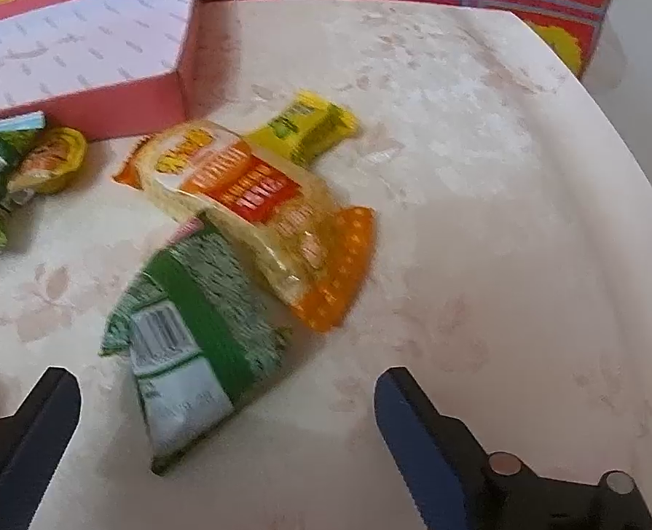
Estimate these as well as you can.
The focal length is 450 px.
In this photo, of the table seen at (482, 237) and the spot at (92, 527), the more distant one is the table seen at (482, 237).
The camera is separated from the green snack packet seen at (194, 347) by 10.7 cm.
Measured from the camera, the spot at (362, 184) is 18.0 cm away.
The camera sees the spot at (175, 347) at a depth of 10.6 cm.
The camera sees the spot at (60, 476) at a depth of 10.8 cm.
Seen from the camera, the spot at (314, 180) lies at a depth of 15.8 cm.
